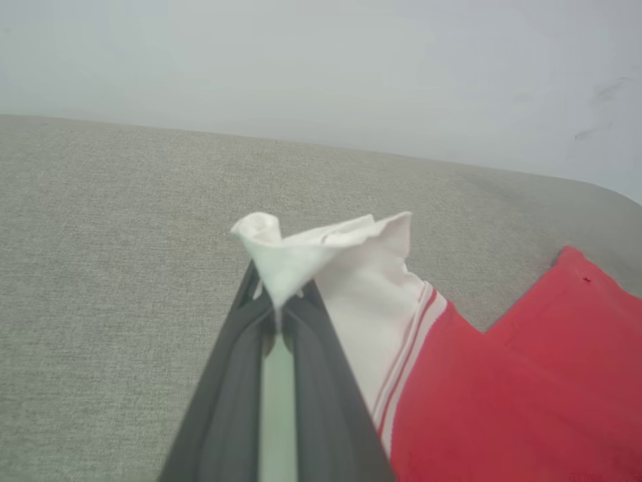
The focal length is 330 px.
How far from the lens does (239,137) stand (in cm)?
40.6

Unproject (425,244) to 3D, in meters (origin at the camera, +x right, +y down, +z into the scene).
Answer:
(0.095, 0.002, 0.307)

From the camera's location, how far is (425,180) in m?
0.41

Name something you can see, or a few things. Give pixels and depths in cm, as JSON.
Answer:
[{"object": "pale wall", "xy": [297, 67], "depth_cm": 51.8}]

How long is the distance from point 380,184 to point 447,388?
0.23m

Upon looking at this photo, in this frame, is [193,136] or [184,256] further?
[193,136]

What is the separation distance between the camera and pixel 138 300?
0.660 feet

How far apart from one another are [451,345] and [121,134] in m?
0.39

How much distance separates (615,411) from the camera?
222 mm

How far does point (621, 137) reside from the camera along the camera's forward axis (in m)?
0.75

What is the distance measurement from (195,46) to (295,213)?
14.17 inches

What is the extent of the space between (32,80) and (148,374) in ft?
1.83

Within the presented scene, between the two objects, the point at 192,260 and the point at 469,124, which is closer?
the point at 192,260

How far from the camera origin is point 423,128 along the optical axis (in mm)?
639

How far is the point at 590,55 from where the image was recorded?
23.54 inches

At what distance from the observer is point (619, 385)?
9.54 inches

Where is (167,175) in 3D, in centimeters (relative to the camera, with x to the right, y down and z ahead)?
(-14.8, -6.4, 30.2)

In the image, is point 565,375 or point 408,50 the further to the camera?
point 408,50
